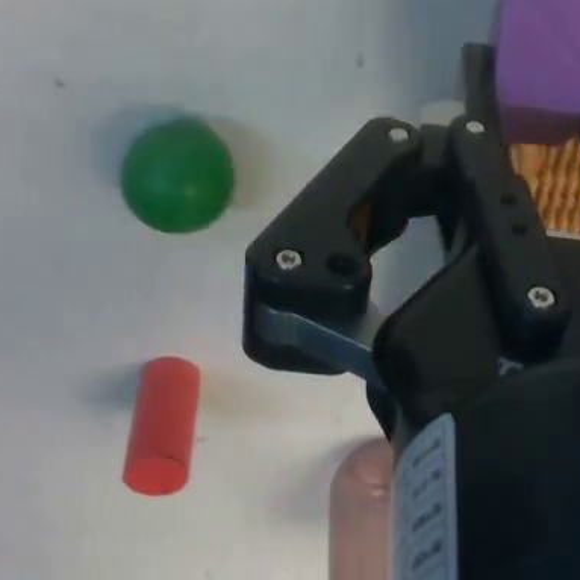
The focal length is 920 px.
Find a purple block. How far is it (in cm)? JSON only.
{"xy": [551, 38], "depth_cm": 21.8}
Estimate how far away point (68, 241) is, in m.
0.402
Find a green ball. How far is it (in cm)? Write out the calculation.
Location: (179, 171)
Edge pixels: (138, 217), (217, 138)
Apparent size = √((217 − 138)² + (217 − 138)²) = 112 px
Physical size ≈ 4.2 cm
Depth = focal length × physical size / apparent size = 920 × 4.2 / 112 = 34.5 cm
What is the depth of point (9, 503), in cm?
51.9
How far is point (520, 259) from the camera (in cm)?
14.7
